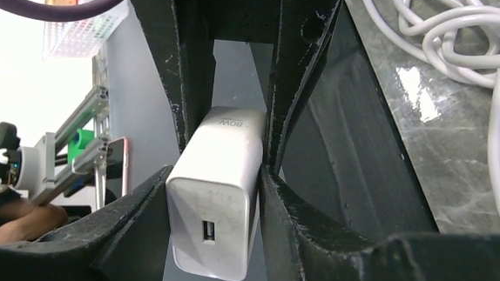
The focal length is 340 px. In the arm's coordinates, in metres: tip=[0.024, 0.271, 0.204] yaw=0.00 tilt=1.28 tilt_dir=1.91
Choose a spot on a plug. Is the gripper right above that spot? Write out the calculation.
Plug: at (217, 193)
Going straight down, the gripper lands at: (401, 194)
Offset right in the picture: about 0.022 m (as if seen from straight overhead; perspective puts the point's pixel left of the landing spot)
Offset up in the picture: about -0.011 m
Picture right, in the arm's axes = (cos(yaw), sin(yaw)) = (cos(0.00), sin(0.00)) = (1.000, 0.000)
Picture up, in the arm's axes = (-sin(yaw), cos(yaw)) = (0.000, 1.000)
Move = offset right * picture right + offset up * picture up = 0.022 * (1.000, 0.000) + (-0.011) * (0.000, 1.000) = (0.022, -0.011) m
Target = tip + move = (0.024, 0.271) + (0.022, -0.011) = (0.046, 0.260) m
Length of the move = sqrt(0.022^2 + (-0.011)^2) = 0.025 m
Lined up (within 0.02 m)? 0.025 >= 0.02, so no
